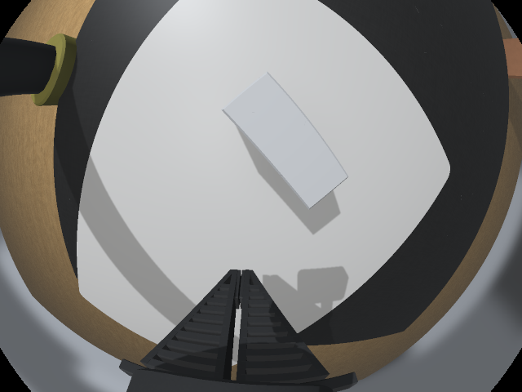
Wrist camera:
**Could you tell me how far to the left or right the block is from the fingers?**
Right 2.6 centimeters

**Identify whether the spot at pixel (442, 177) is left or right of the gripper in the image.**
Right

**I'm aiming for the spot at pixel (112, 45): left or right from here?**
Left

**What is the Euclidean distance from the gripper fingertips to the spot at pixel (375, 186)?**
14.0 centimeters

